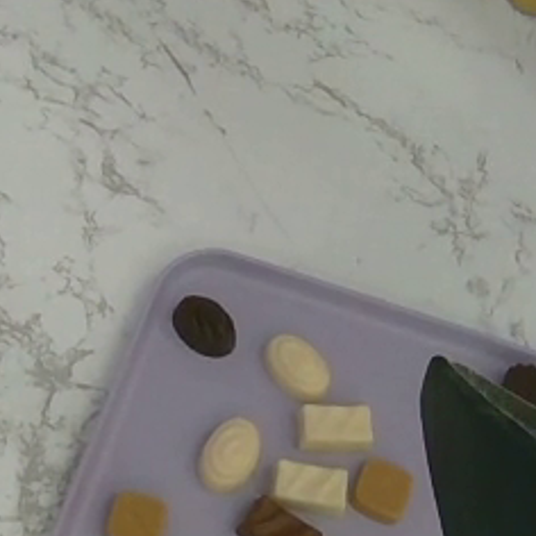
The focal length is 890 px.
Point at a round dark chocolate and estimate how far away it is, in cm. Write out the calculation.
Pixel: (201, 321)
Edges: (174, 311), (235, 341)
Apparent size = sqrt((235 - 174)**2 + (341 - 311)**2) = 68 px
Actual size ~ 3.5 cm
Depth = focal length * actual size / apparent size = 890 * 3.5 / 68 = 45.8 cm
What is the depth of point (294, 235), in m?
0.500
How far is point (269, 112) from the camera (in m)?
0.541
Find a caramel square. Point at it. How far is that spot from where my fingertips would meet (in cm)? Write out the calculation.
Where the fingertips would meet: pixel (171, 388), depth ~ 14.9 cm
Caramel square: pixel (139, 514), depth ~ 40.6 cm
Forward = object depth - fingertip depth = 40.6 - 14.9 = 25.7 cm
Right of the fingertips ~ -1.8 cm
Down from the fingertips ~ 9.0 cm
Straight-line distance = sqrt(forward**2 + right**2 + down**2) = sqrt(25.7**2 + (-1.8)**2 + 9.0**2) = 27.3 cm
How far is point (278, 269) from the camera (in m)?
0.475
